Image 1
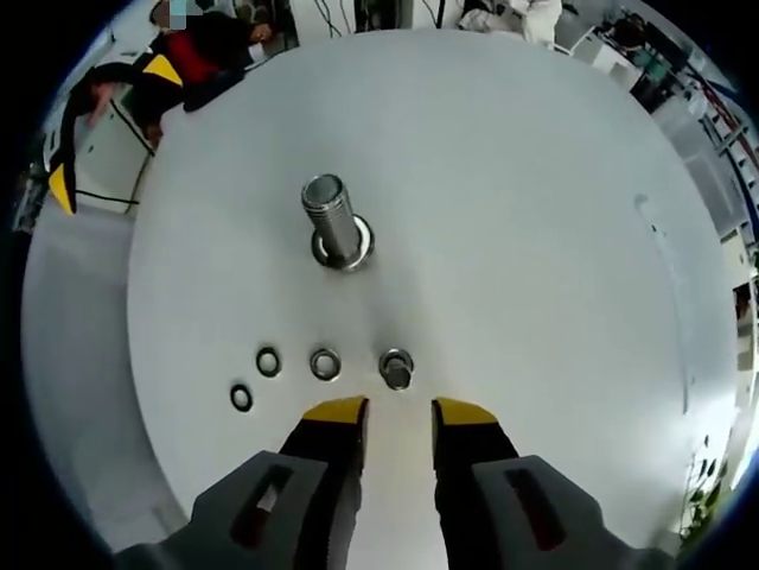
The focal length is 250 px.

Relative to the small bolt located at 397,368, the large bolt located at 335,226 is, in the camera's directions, 0.027 m to the left, 0.071 m up and 0.032 m back.
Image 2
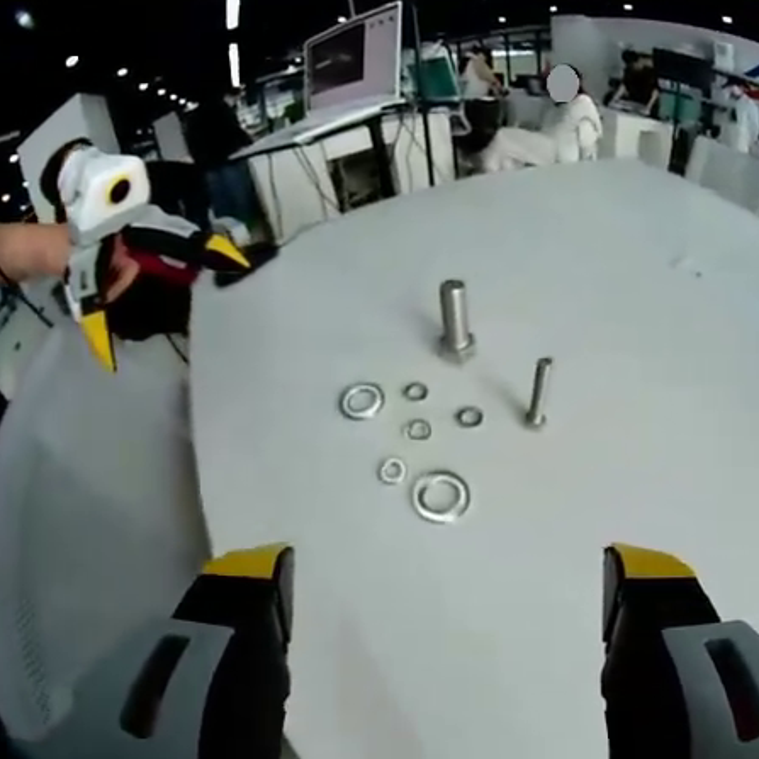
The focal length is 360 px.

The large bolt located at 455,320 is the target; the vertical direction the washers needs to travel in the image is up.
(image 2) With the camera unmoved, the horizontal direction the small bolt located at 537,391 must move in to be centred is left.
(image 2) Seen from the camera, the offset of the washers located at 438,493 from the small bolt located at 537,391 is 0.060 m to the left, 0.063 m down and 0.002 m forward.
